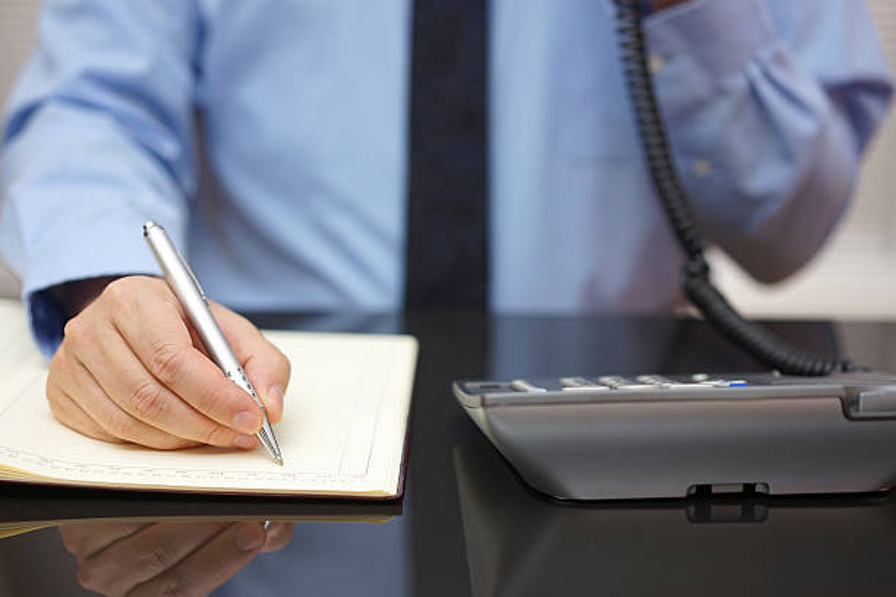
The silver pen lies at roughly 534 millimetres from the camera.
